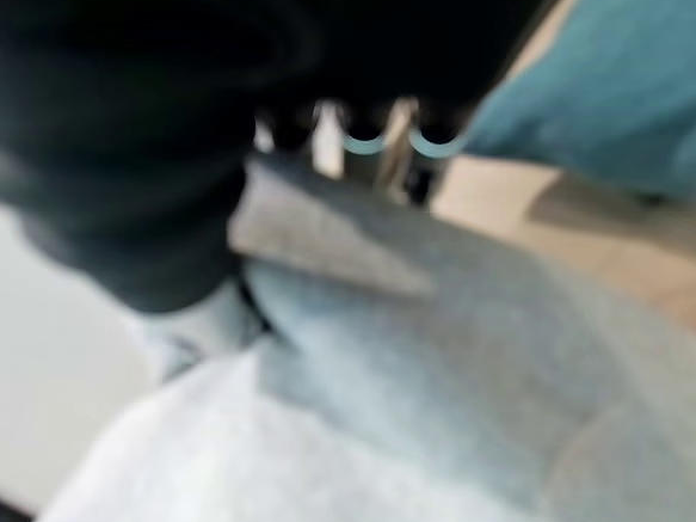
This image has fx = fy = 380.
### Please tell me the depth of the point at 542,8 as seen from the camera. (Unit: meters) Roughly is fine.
0.07 meters

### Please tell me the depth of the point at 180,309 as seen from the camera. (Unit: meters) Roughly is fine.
0.08 meters

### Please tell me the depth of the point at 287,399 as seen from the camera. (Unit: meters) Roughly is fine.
0.09 meters

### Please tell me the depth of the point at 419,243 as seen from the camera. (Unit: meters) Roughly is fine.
0.10 meters

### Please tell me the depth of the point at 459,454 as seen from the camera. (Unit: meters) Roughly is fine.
0.08 meters

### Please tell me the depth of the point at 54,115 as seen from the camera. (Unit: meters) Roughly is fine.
0.05 meters

